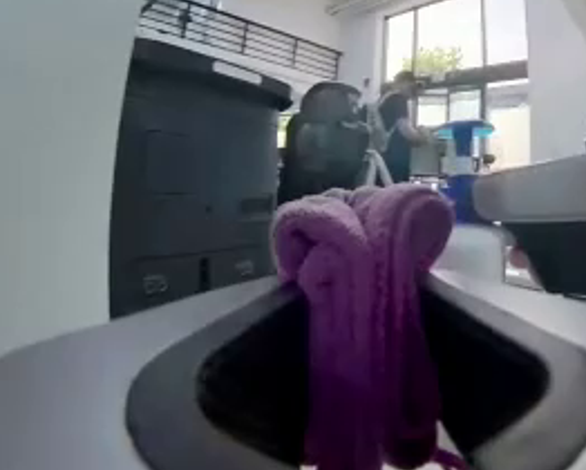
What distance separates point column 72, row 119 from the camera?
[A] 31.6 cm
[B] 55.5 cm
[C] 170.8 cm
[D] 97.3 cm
A
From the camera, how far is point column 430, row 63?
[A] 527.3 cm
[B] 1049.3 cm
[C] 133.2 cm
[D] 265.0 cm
A
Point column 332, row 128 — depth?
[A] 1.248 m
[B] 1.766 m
A
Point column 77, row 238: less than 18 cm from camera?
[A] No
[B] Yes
A
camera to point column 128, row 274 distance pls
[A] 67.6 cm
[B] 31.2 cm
A
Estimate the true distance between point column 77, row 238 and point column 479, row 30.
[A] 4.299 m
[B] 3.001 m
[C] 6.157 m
C
